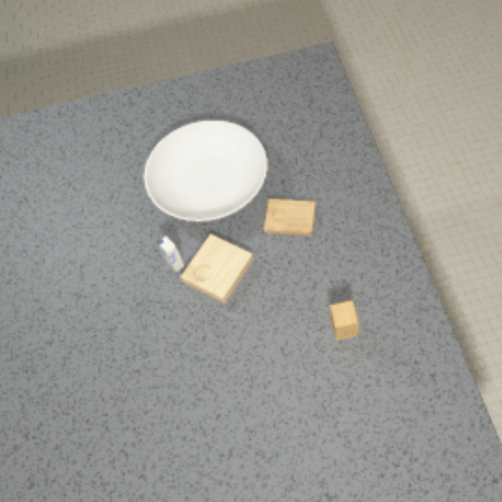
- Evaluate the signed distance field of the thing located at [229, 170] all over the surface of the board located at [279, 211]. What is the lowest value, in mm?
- 24 millimeters
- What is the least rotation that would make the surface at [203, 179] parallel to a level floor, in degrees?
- 0°
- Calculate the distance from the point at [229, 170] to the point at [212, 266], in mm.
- 174 millimeters
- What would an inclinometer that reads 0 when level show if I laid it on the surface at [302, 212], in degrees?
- 1°
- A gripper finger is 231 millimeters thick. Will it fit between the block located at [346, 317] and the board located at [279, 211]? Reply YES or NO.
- NO
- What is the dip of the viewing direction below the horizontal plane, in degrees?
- 61°
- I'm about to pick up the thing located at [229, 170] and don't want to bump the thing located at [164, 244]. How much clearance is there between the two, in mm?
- 42 millimeters
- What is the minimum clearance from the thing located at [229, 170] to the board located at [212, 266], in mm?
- 20 millimeters
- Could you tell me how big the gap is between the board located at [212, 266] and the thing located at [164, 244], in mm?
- 13 millimeters
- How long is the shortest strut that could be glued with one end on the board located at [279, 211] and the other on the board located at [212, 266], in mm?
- 45 millimeters
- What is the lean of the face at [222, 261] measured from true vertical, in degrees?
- 89°
